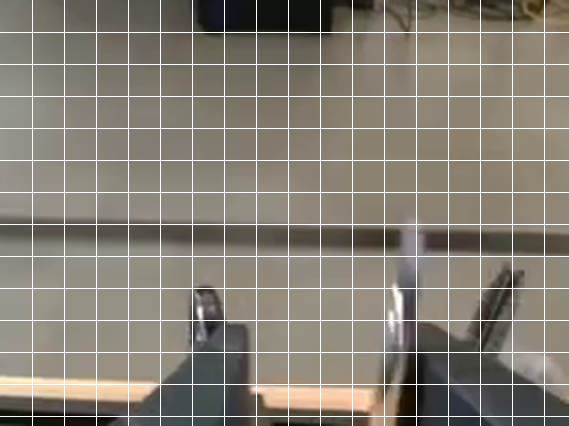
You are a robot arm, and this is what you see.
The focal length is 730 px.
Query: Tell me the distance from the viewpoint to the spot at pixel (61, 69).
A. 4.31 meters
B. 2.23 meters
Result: B
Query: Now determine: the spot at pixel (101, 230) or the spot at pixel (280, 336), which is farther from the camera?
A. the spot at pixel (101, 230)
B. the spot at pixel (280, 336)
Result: A
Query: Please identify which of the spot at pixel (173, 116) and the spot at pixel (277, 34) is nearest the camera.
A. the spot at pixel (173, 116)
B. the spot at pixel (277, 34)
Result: A
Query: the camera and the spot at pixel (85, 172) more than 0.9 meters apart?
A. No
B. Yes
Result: B
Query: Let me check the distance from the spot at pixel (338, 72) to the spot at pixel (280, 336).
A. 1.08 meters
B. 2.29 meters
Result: A
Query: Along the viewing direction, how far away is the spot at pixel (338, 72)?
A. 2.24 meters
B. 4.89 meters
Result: A
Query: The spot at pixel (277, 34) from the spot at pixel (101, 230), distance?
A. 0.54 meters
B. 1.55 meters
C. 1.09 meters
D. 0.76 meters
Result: C
